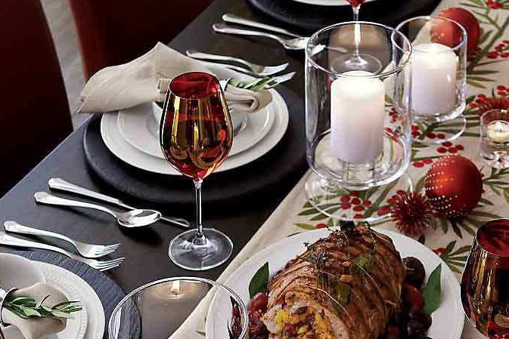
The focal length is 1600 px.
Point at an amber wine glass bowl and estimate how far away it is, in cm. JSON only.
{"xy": [501, 319], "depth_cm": 166.4}
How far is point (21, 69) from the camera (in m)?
2.510
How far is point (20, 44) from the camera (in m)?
2.500
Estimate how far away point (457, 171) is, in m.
2.034
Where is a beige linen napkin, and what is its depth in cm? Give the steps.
Location: (154, 84)
Edge pixels: (86, 84), (271, 91)
Apparent size = √((271 - 86)² + (91 - 84)²) = 185 px
Physical size ≈ 25.1 cm
Depth = focal length · physical size / apparent size = 1600 · 25.1 / 185 = 217.1 cm
